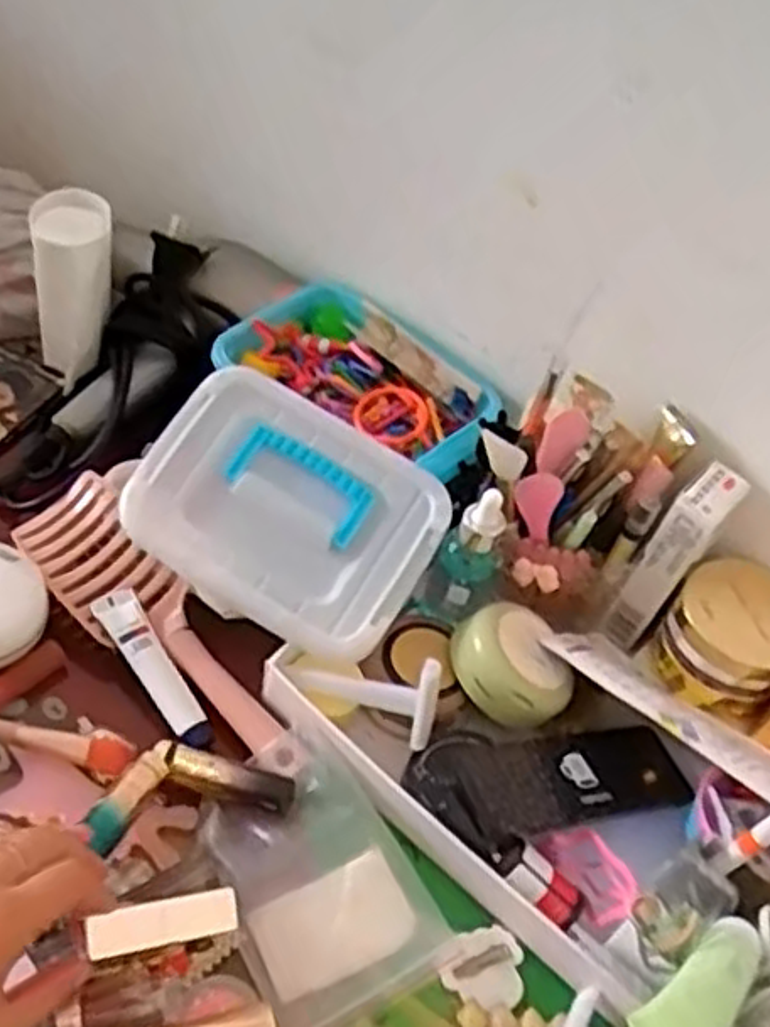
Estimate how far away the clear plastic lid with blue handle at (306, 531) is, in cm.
58.7
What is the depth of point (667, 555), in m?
0.59
